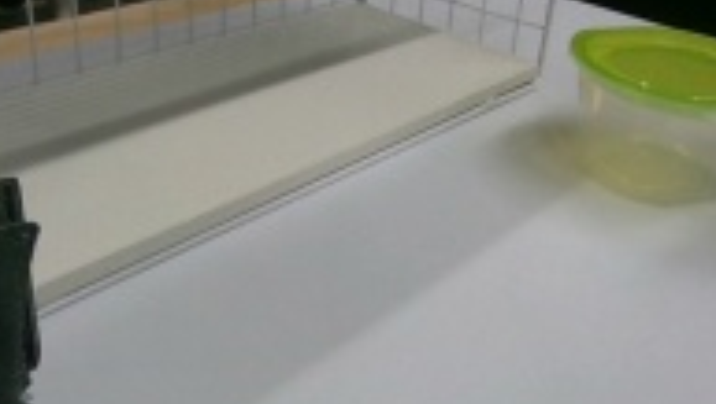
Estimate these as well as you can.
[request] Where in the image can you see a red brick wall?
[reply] Red brick wall not found
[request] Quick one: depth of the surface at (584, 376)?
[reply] 28.3 centimetres
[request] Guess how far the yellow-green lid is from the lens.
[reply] 39.2 centimetres
